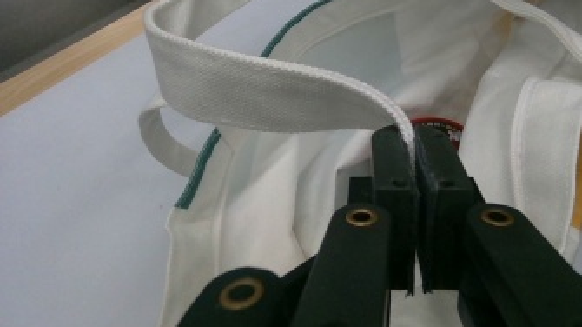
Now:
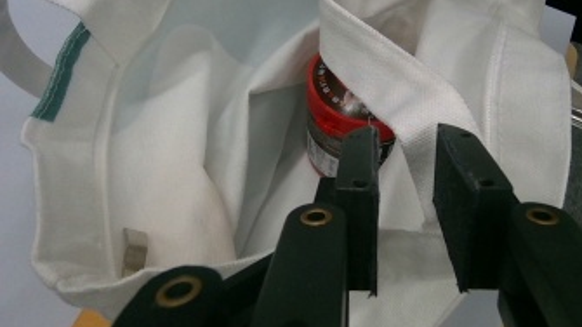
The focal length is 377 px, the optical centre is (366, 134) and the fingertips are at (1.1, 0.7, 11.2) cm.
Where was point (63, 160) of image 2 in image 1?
[190, 239]
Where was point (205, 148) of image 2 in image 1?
[294, 215]
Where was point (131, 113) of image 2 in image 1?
[240, 191]
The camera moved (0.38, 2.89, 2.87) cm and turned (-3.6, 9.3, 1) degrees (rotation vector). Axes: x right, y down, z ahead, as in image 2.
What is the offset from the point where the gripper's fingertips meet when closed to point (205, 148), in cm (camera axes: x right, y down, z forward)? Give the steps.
Match in image 1: (294, 215)
Lens distortion: small
With the camera's turn undone = (294, 215) rotated by (3.6, -9.3, -1) degrees = (231, 195)
Shift in y = 195 - 148 = 47 px
Pixels from centre = 195 - 134 = 61 px
Depth = (focal length * move down - pixels from centre * move ahead) / shift = (377 * 2.89 - 61 * 2.87) / 47 = (1089.53 - 175.07) / 47 = 914.46 / 47 = 19.5 cm
Right of the camera = (x - centre x) * depth / focal length = (205 - 366) * 19.5 / 377 = -8.3 cm
Down from the camera = (y - centre y) * depth / focal length = (148 - 134) * 19.5 / 377 = 0.7 cm
Offset = (right, down, depth) - fingertips = (-8.3, 0.7, 19.5) - (1.1, 0.7, 11.2) = (-9.4, 0.0, 8.3) cm
Between the fingers? no
